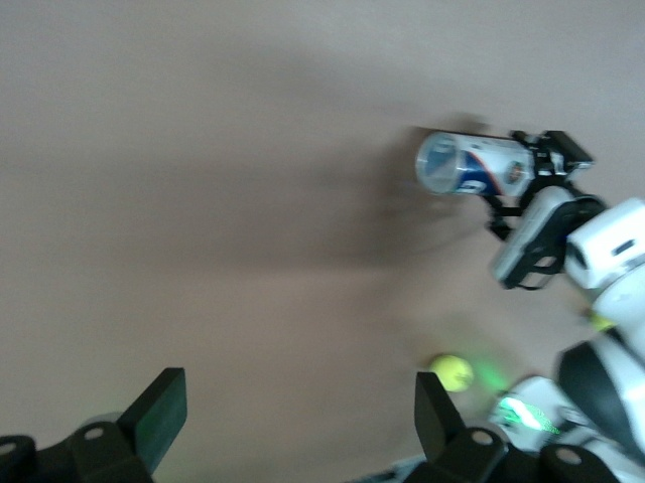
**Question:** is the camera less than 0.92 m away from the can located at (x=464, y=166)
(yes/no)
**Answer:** yes

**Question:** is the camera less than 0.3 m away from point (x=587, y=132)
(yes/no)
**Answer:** no

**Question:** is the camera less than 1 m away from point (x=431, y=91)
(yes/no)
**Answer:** yes

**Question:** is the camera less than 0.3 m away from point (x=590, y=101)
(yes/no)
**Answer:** no

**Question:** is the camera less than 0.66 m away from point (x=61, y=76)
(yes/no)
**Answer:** yes

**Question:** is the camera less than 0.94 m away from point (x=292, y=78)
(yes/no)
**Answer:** yes

